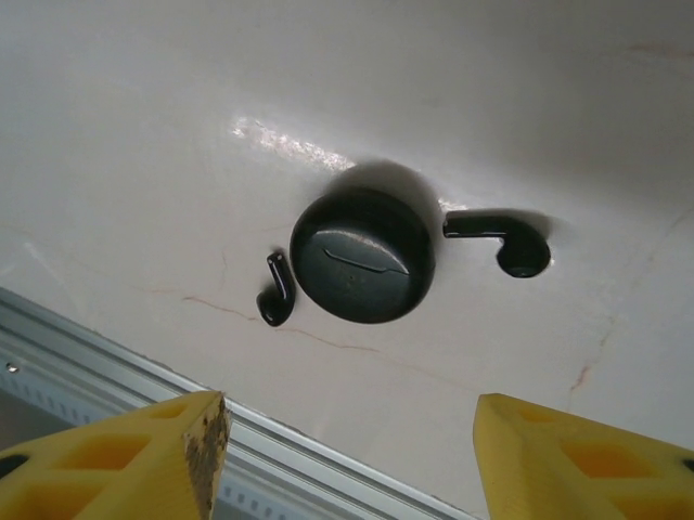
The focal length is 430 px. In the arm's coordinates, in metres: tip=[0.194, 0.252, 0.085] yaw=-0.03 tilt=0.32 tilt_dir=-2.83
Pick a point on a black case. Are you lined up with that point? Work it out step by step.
Black case: at (363, 255)
Spot straight below the gripper: (398, 285)
Gap right in the picture ≈ -0.011 m
Gap up in the picture ≈ 0.010 m
Picture right, in the arm's axes = (cos(yaw), sin(yaw)) = (cos(-0.03), sin(-0.03)) = (1.000, -0.030)
Picture up, in the arm's axes = (-sin(yaw), cos(yaw)) = (0.030, 1.000)
Move = gap right · picture right + gap up · picture up = -0.011 · (1.000, -0.030) + 0.010 · (0.030, 1.000) = (-0.011, 0.010) m
Target = tip + move = (0.194, 0.252) + (-0.011, 0.010) = (0.183, 0.262) m
Length of the move = √((-0.011)² + 0.010²) = 0.015 m
Lined up (within 0.02 m)? 0.015 < 0.02, so yes
